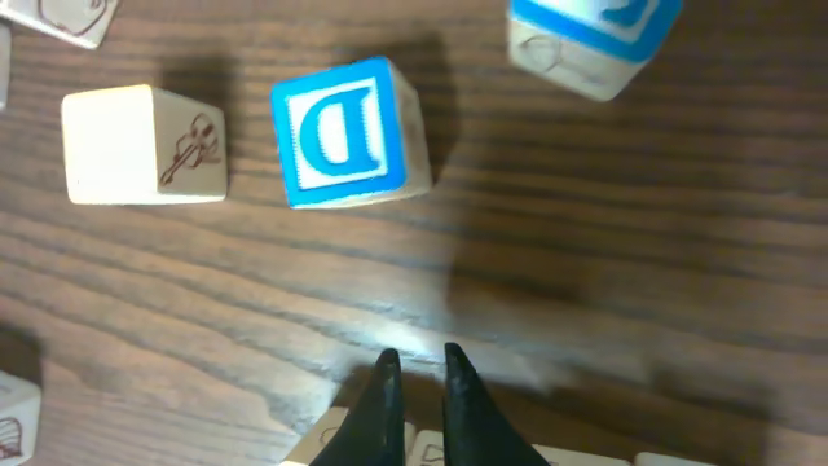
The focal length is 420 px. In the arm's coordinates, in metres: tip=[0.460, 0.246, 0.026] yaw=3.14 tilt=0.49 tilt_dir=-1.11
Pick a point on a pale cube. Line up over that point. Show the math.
Pale cube: at (21, 435)
Spot straight below the gripper: (434, 349)
Gap right in the image ≈ -0.159 m
Gap up in the image ≈ -0.044 m
Image right, in the arm's axes = (cos(yaw), sin(yaw)) = (cos(3.14), sin(3.14)) = (-1.000, 0.002)
Image up, in the arm's axes = (-sin(yaw), cos(yaw)) = (-0.002, -1.000)
Move = gap right × image right + gap up × image up = -0.159 × (-1.000, 0.002) + (-0.044) × (-0.002, -1.000) = (0.159, 0.044) m
Goal = tip + move = (0.460, 0.246) + (0.159, 0.044) = (0.619, 0.290) m
Length of the move = √(0.159² + 0.044²) = 0.165 m
Lined up to begin with (within 0.02 m)? 0.165 ≥ 0.02, so no
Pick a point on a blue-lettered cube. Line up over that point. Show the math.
Blue-lettered cube: at (585, 43)
Spot straight below the gripper: (434, 349)
Gap right in the image ≈ 0.037 m
Gap up in the image ≈ 0.072 m
Image right, in the arm's axes = (cos(yaw), sin(yaw)) = (cos(3.14), sin(3.14)) = (-1.000, 0.002)
Image up, in the arm's axes = (-sin(yaw), cos(yaw)) = (-0.002, -1.000)
Move = gap right × image right + gap up × image up = 0.037 × (-1.000, 0.002) + 0.072 × (-0.002, -1.000) = (-0.037, -0.072) m
Goal = tip + move = (0.460, 0.246) + (-0.037, -0.072) = (0.423, 0.174) m
Length of the move = √((-0.037)² + (-0.072)²) = 0.081 m
Lined up to begin with (within 0.02 m)? 0.081 ≥ 0.02, so no
